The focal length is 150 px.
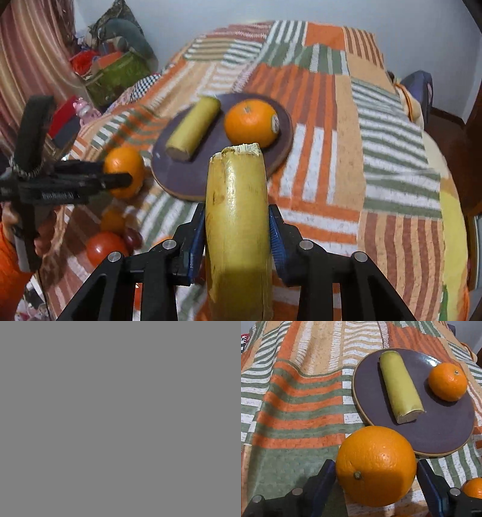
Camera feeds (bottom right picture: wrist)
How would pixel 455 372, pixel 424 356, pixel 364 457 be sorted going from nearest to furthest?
pixel 364 457, pixel 455 372, pixel 424 356

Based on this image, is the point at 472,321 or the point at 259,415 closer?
the point at 259,415

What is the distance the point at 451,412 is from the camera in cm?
19.8

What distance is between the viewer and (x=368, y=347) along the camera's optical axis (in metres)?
0.248

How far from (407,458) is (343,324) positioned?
0.307m

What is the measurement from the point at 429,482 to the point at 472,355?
1.812 feet

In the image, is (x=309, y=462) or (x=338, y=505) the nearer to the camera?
(x=338, y=505)

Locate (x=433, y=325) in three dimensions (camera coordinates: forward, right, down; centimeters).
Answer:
(37.5, 22.2, -30.5)

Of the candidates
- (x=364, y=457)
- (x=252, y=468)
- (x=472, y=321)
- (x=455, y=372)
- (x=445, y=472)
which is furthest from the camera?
(x=472, y=321)

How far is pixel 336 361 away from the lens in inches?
8.94

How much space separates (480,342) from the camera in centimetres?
139.4

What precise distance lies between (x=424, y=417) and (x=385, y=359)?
0.312 feet

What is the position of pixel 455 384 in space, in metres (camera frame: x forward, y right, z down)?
(0.177, 0.131, -0.050)

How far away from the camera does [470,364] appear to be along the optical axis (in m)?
0.301

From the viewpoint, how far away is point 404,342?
0.279 meters

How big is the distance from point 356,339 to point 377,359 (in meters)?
0.077

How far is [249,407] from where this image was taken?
0.524ft

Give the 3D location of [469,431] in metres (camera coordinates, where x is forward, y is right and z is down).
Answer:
(0.172, 0.151, 0.017)

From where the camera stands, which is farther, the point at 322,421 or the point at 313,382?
the point at 313,382

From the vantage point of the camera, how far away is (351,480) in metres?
0.096

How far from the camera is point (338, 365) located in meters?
0.218

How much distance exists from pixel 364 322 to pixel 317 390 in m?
0.222

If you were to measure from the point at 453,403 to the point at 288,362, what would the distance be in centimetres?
25.3
